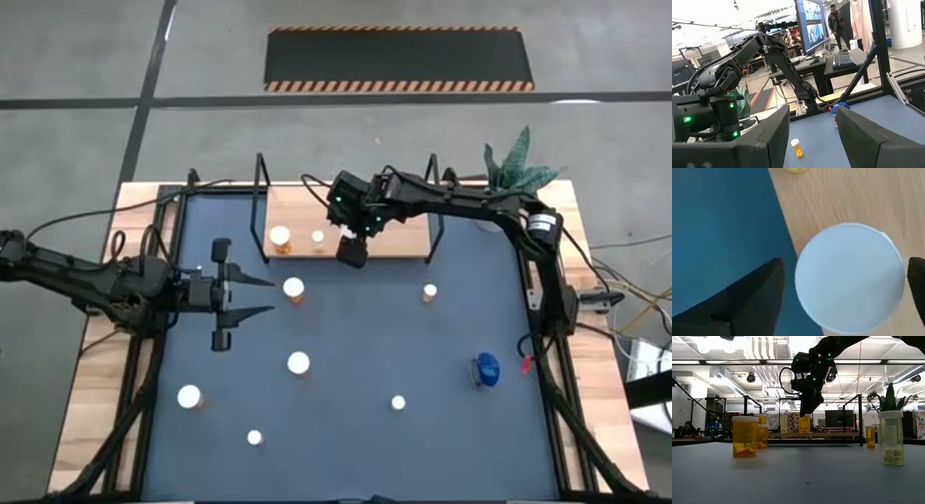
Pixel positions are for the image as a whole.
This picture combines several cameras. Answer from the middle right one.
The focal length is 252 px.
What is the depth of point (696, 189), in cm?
20.5
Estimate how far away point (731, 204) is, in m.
0.21
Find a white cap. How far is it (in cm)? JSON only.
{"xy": [849, 278], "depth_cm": 10.3}
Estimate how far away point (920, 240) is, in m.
0.17
